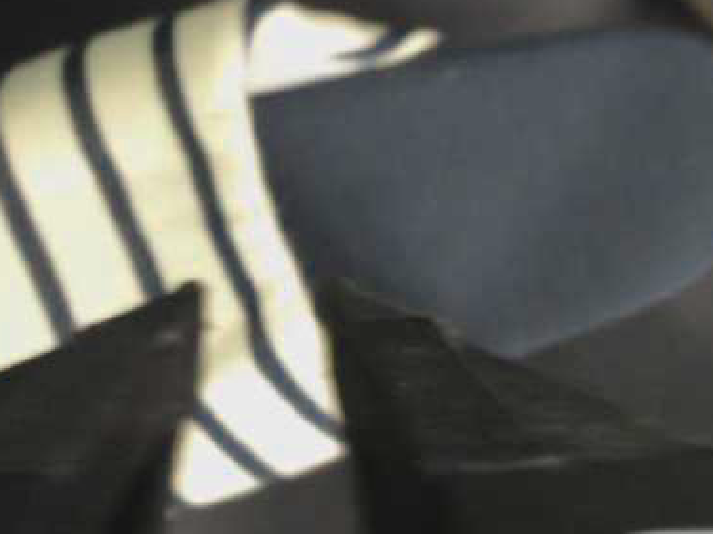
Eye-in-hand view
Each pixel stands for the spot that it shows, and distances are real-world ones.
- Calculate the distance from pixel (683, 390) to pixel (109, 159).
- 17.7 centimetres.
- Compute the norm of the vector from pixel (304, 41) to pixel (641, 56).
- 9.8 centimetres.
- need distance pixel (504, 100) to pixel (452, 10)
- 3.2 centimetres.
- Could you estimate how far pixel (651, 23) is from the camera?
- 32.1 centimetres.
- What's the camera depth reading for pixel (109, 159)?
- 23.4 centimetres.
